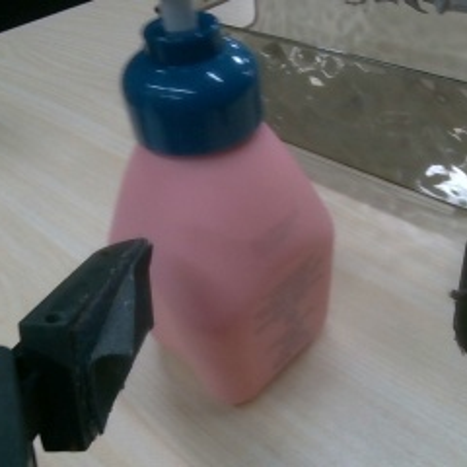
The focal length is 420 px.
Fingers open to 1.5 cm. Is the shiny blue pump too wide for them? Yes or no? yes
Considering the location of the shiny blue pump located at <191, 76>, what displacement along the camera's left/right, up/down and forward/back would the bottle located at <220, 199> need to reach it? 0.6 cm to the left, 2.9 cm up and 1.5 cm back
